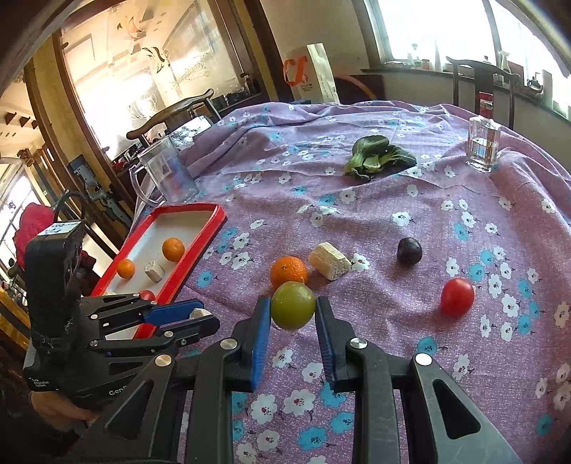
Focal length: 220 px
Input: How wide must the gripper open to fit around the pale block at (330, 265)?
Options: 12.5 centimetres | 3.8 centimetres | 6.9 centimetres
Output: 3.8 centimetres
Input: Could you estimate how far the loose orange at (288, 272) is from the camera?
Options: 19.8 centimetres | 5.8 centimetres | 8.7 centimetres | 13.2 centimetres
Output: 19.8 centimetres
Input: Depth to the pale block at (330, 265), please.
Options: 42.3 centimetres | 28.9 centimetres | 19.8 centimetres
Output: 19.8 centimetres
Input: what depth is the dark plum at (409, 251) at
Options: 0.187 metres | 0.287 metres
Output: 0.187 metres
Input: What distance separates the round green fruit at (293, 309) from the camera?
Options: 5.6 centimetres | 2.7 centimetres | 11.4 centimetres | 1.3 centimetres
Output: 11.4 centimetres
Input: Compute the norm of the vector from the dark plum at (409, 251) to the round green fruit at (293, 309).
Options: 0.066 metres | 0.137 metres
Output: 0.137 metres
